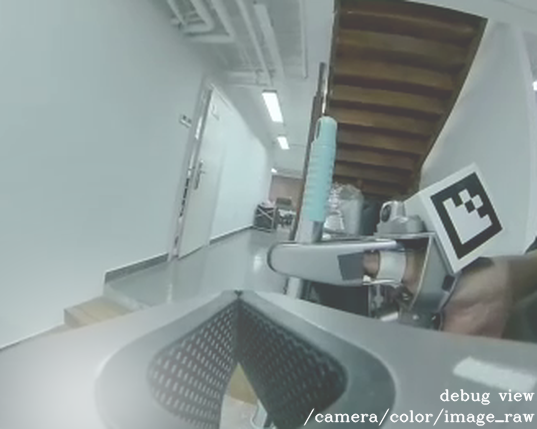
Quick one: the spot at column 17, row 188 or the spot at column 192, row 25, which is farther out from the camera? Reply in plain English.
the spot at column 192, row 25

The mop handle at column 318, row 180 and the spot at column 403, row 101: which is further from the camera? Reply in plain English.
The spot at column 403, row 101 is deeper.

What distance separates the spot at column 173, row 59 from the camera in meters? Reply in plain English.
Roughly 1.74 m.

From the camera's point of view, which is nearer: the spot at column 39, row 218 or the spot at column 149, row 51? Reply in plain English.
Closer: the spot at column 39, row 218

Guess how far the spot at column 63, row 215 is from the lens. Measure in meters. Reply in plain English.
1.11 m.

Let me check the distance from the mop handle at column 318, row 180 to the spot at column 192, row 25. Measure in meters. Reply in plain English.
Around 2.21 m.

